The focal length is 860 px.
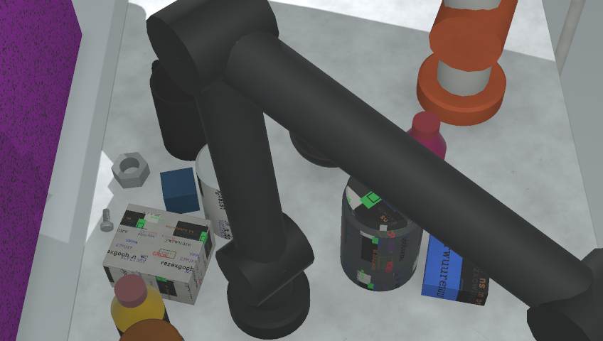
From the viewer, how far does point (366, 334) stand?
93.2 centimetres

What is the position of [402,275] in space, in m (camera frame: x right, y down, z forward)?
(0.110, 0.115, 0.939)

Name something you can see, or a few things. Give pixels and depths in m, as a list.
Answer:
- cube (180, 190): 1.001 m
- bottle (136, 302): 0.826 m

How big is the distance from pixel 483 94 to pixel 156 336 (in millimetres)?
521

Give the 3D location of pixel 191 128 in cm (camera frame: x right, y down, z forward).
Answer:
(-13.0, -5.0, 102.2)

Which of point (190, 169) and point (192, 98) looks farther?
point (192, 98)

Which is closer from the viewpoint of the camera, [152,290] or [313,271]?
[152,290]

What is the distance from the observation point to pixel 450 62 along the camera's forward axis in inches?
40.29

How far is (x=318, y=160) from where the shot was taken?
1023 mm

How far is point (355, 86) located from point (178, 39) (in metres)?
0.55

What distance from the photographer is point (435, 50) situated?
1.01 meters

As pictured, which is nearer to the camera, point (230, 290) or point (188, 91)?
point (188, 91)

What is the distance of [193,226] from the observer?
954mm

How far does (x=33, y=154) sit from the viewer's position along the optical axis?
1.85 m

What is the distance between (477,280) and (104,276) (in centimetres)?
41.7

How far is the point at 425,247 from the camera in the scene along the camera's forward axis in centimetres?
99.5

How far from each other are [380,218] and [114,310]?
0.28m

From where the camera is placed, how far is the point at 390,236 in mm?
863
